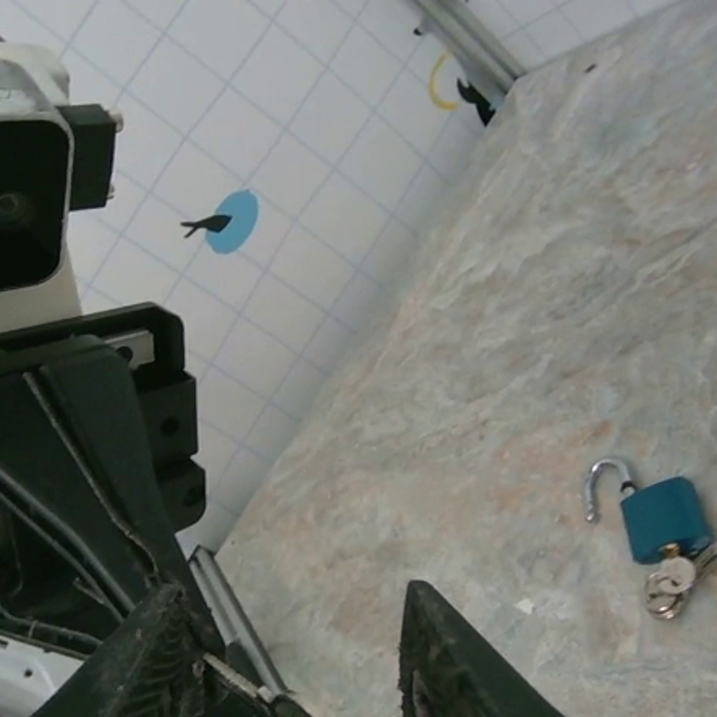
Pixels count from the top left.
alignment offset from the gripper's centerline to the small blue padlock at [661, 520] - right: 7.4 inches, then down: 5.0 inches
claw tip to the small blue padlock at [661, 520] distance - 11.5 inches
